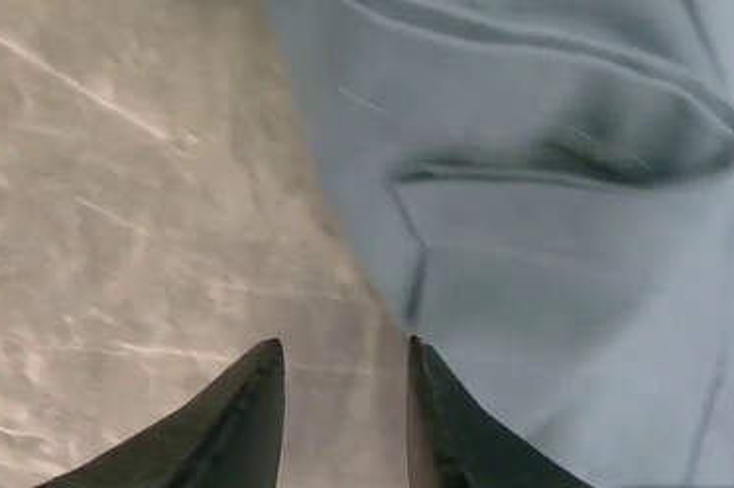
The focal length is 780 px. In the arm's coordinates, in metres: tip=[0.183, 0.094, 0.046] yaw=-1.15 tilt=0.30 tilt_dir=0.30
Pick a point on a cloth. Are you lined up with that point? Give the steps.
Cloth: at (658, 174)
Spot straight below the gripper: (342, 254)
Error right in the picture: about 0.068 m
Error up in the picture: about 0.023 m
Picture right, in the arm's axes = (cos(yaw), sin(yaw)) = (cos(-1.15), sin(-1.15)) = (0.408, -0.913)
Picture up, in the arm's axes = (-sin(yaw), cos(yaw)) = (0.913, 0.408)
Move = error right * picture right + error up * picture up = 0.068 * (0.408, -0.913) + 0.023 * (0.913, 0.408) = (0.049, -0.053) m
Target = tip + move = (0.183, 0.094) + (0.049, -0.053) = (0.232, 0.041) m
Distance to move = sqrt(0.049^2 + (-0.053)^2) = 0.072 m
Lined up (within 0.02 m)? 0.072 >= 0.02, so no
